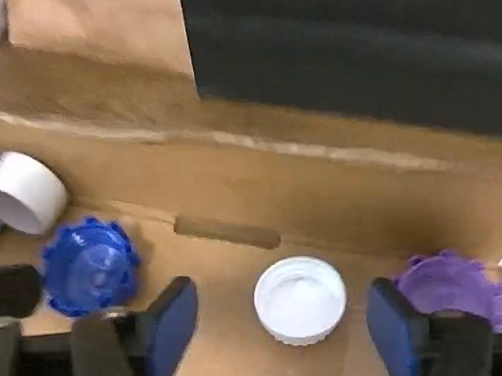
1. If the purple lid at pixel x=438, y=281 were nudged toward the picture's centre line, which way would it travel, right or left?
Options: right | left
left
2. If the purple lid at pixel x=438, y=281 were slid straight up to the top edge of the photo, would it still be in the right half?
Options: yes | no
yes
